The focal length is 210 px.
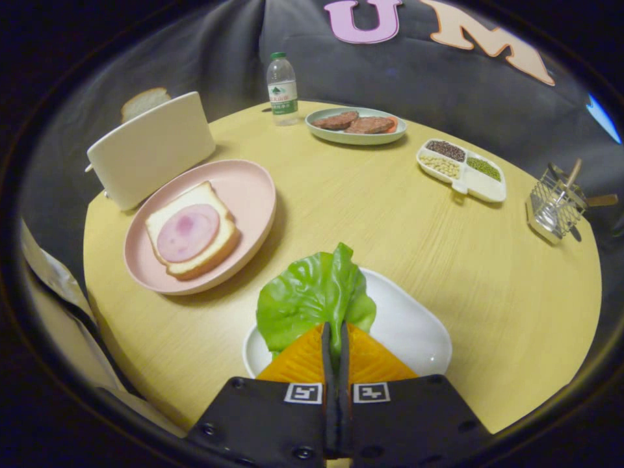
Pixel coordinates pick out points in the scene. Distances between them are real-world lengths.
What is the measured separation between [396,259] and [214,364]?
22.0cm

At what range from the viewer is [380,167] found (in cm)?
31.0

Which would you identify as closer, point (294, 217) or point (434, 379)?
point (434, 379)

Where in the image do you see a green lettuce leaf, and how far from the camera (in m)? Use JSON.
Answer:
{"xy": [312, 300], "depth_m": 0.147}

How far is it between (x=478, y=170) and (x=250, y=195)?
1.180 ft

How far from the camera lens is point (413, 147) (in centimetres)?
34.9

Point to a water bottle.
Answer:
(282, 90)

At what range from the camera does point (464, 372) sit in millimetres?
116

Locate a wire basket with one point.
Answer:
(555,205)

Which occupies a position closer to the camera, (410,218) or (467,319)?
(467,319)

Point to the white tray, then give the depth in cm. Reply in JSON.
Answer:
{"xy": [411, 325], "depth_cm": 15.2}

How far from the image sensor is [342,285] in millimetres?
146

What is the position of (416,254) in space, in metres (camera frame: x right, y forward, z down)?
(0.111, 0.207, 0.025)

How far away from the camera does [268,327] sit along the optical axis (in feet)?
0.470

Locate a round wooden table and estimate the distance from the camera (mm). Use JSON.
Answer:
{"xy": [372, 214], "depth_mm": 248}

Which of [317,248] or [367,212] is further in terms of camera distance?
[367,212]

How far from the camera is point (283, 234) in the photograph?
0.239 meters

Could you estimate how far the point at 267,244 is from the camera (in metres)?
0.231

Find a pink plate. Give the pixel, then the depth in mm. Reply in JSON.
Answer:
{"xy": [242, 185], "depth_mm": 279}

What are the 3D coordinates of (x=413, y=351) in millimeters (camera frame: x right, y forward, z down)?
(82, 138, 114)

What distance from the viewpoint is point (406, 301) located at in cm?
16.7

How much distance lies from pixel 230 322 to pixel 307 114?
58.8 cm

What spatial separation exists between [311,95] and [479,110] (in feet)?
1.998
